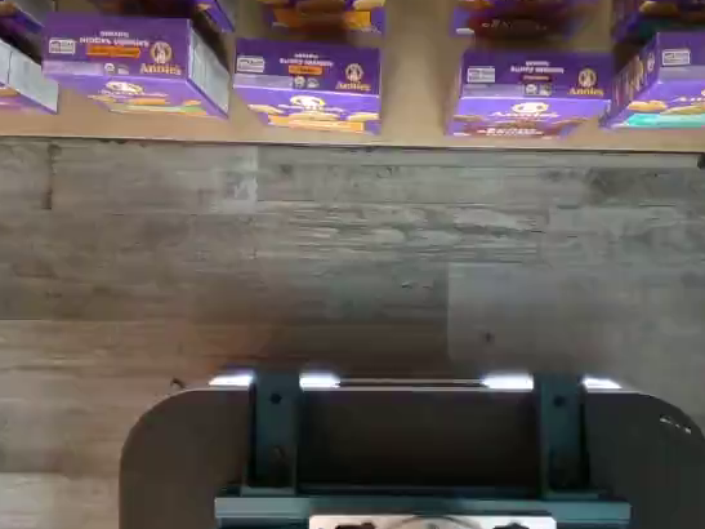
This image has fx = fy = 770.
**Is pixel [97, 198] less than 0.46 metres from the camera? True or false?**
False.

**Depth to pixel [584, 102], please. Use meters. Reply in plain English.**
Close to 0.732 metres.

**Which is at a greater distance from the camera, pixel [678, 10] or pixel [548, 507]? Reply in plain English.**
Pixel [678, 10], I'd say.

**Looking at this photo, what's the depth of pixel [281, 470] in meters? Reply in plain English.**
Around 0.636 metres.

